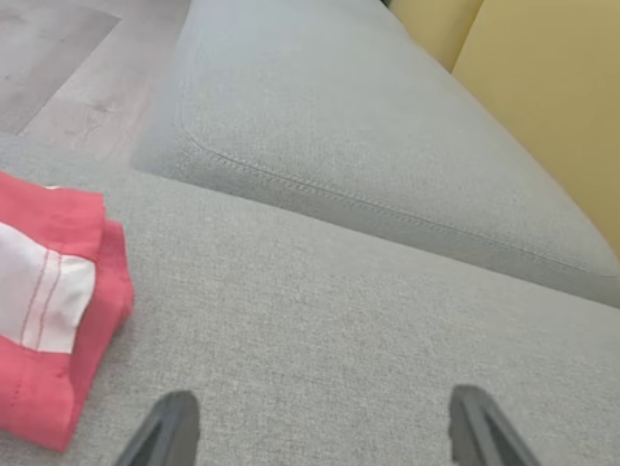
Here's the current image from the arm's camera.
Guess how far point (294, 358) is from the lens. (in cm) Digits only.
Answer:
28.0
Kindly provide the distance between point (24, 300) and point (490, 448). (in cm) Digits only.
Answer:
17.5
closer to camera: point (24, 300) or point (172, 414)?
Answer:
point (172, 414)
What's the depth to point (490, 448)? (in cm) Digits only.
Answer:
8.6
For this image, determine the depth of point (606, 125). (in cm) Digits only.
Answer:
96.6
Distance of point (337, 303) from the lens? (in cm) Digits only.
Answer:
33.7
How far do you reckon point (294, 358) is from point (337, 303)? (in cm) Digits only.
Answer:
6.4
